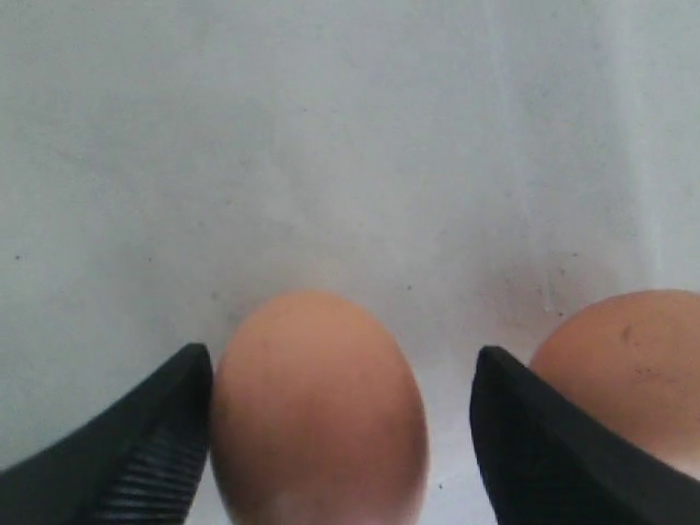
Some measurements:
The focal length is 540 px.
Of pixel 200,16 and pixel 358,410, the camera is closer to pixel 358,410.
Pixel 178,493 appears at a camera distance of 9.8 centimeters.
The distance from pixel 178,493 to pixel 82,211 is 6.2 centimeters.
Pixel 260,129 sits 12.4 centimeters from the camera.
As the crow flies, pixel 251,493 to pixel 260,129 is 7.6 centimeters.
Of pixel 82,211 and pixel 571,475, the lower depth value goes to pixel 571,475.
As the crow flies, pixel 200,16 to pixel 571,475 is 11.1 centimeters.
